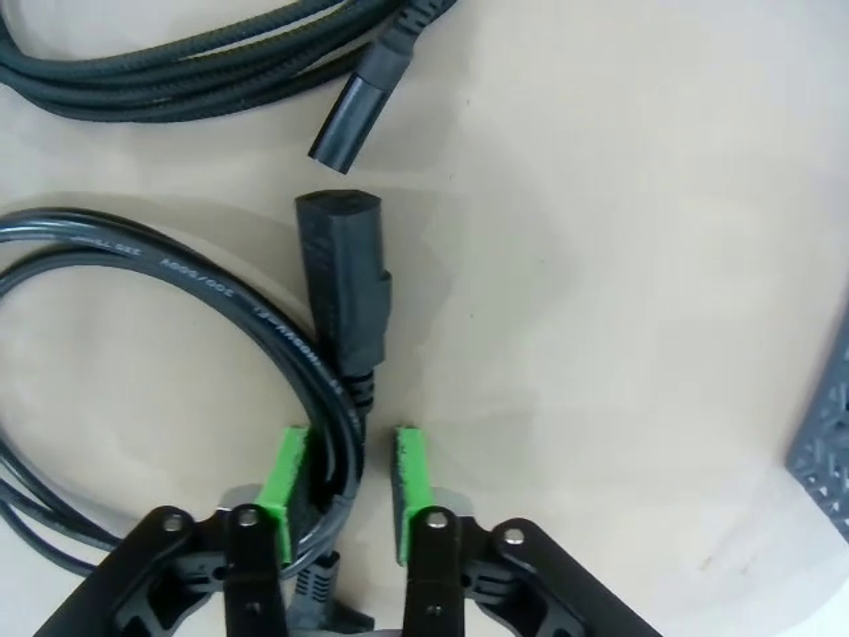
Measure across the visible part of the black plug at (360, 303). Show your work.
Actual size ~ 2.1 cm
Endpoints: (312, 310), (390, 299)
Size in pixels = sqrt((390 - 312)**2 + (310 - 299)**2) = 79 px
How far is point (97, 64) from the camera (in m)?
0.079
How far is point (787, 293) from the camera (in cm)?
15.8
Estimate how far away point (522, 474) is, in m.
0.168
